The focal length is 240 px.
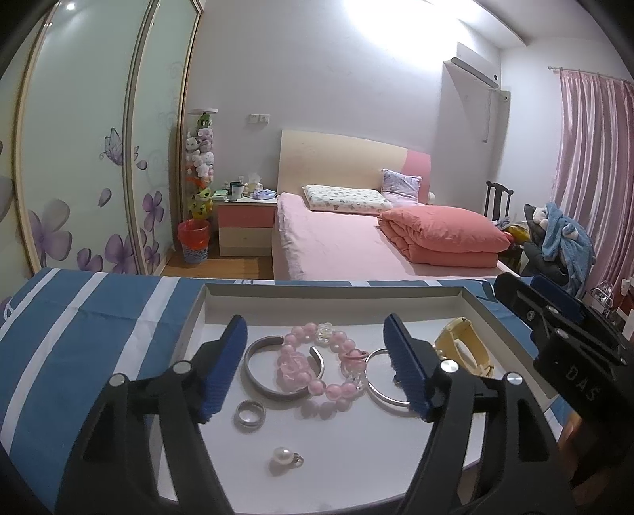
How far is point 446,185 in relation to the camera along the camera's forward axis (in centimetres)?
233.3

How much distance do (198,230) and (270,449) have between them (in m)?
1.75

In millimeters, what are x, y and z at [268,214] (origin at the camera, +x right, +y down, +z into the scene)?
(-362, -327, 1785)

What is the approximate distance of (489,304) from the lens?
31.4 cm

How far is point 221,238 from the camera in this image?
1.81 meters

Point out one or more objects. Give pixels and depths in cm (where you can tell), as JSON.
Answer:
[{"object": "silver ring", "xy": [249, 412]}, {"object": "shallow white tray", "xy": [205, 312], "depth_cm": 22.5}, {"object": "pink bead bracelet", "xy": [317, 360]}, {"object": "pearl pendant", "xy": [285, 456], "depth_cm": 11.3}, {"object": "blue-and-white striped cloth", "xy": [99, 316]}, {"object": "silver cuff", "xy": [261, 376], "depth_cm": 17.9}]

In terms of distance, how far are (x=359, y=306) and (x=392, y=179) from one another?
202.6 cm

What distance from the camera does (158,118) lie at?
1.19 metres

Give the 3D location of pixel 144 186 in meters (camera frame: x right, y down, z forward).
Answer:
(-1.077, -0.448, 1.196)

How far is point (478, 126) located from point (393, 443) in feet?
10.42

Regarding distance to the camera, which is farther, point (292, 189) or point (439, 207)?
point (292, 189)

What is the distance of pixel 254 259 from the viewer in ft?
6.22

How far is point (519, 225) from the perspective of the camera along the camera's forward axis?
1702 millimetres

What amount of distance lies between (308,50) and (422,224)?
179.3cm

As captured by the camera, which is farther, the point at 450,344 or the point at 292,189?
the point at 292,189

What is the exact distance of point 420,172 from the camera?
213.6cm

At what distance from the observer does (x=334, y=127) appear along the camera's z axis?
190.4 centimetres

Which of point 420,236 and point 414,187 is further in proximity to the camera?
point 414,187
